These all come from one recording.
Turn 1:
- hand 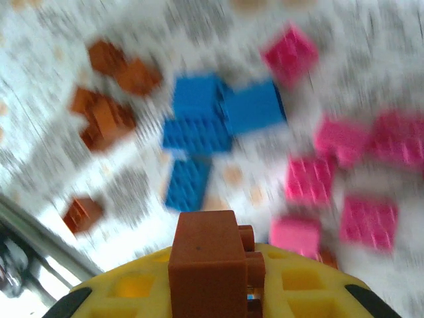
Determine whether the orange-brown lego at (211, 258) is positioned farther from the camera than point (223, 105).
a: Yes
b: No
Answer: b
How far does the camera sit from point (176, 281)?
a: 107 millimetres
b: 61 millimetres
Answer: b
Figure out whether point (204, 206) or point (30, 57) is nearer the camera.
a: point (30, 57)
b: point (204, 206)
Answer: b
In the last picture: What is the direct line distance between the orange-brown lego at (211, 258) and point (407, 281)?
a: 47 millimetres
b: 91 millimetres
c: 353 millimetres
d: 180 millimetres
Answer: d
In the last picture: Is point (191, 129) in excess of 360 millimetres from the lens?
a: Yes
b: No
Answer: b
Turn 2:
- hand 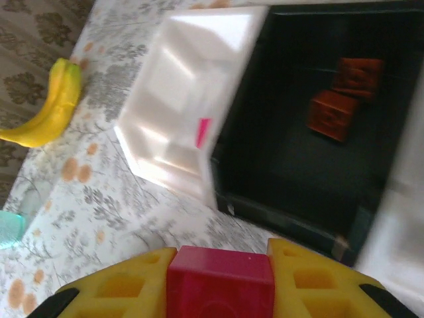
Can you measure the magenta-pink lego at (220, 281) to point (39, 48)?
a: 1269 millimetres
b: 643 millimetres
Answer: b
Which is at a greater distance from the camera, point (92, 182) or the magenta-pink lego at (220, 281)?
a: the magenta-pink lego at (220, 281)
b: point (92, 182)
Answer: b
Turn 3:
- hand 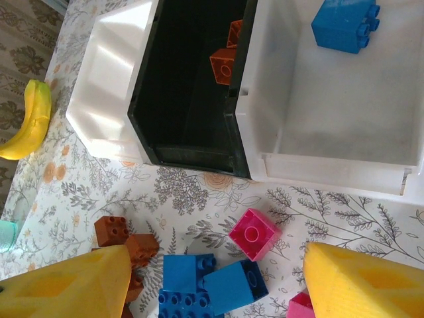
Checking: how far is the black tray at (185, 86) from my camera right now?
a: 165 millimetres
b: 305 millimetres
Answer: b
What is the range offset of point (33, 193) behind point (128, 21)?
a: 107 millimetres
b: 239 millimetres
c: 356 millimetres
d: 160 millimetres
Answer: d
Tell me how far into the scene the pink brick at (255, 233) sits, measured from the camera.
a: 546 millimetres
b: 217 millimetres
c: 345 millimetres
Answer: b
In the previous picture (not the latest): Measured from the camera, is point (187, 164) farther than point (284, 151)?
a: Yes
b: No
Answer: a
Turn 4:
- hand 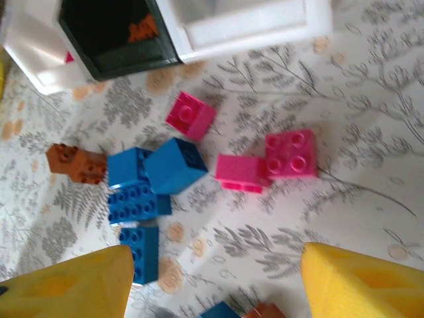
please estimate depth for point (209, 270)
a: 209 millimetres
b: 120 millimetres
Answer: a
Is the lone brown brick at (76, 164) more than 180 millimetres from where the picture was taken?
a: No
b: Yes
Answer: b
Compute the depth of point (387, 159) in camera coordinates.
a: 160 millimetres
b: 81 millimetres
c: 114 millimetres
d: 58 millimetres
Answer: a
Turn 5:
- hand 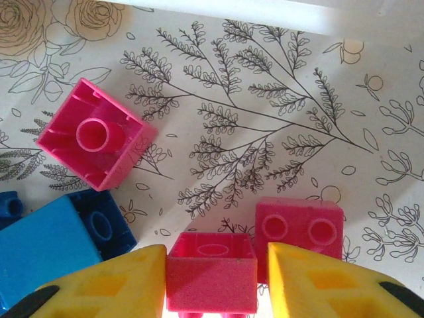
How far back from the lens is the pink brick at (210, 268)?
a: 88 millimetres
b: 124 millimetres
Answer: a
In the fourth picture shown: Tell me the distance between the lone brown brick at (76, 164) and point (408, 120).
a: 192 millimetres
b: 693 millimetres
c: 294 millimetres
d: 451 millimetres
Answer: c
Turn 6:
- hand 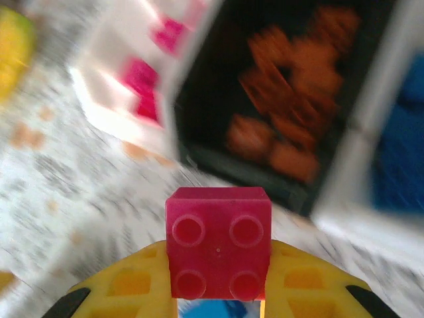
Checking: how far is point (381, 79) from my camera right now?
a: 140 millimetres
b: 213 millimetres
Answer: a
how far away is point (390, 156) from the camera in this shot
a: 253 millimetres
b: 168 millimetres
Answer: b
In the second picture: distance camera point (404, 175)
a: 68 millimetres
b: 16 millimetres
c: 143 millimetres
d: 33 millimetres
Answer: c
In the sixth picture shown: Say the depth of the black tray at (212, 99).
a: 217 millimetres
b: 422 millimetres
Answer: a
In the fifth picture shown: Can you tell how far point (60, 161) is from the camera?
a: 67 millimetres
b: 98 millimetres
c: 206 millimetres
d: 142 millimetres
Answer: b
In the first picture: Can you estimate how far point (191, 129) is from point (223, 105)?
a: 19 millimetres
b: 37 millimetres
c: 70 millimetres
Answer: b
